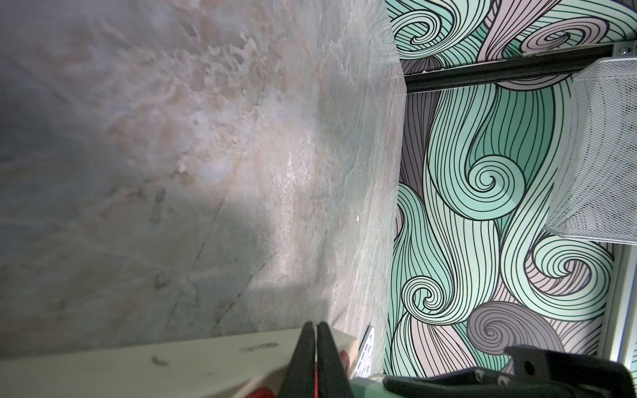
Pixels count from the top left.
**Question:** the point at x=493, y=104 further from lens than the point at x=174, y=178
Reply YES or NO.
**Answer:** YES

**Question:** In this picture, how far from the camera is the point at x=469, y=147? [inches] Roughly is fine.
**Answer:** around 20 inches

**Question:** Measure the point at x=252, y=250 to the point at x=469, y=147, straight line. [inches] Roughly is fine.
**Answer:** around 23 inches

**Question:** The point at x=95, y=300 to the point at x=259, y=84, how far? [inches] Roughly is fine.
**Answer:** around 3 inches

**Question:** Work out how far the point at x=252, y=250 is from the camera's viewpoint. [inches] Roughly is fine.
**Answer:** around 4 inches

